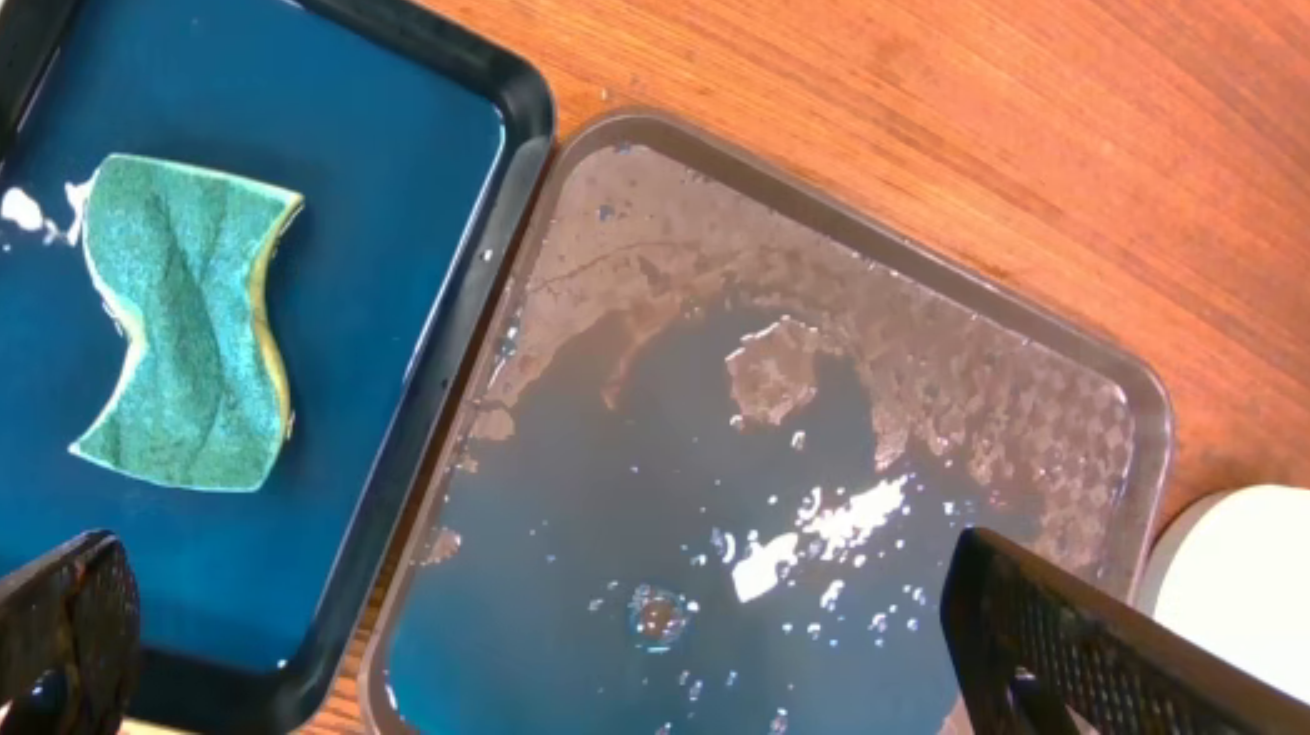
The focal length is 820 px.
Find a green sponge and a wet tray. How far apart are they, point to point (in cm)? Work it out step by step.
Green sponge: pixel (186, 223), depth ≈ 28.1 cm
Wet tray: pixel (193, 46), depth ≈ 30.7 cm
Gap across the image ≈ 7.0 cm
Depth gap = 30.7 - 28.1 = 2.6 cm
Distance = √(gap across the image² + depth gap²) = √(7.0² + 2.6²) = 7.5 cm
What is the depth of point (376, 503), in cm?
32.4
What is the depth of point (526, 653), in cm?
35.1
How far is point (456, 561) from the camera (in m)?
0.34
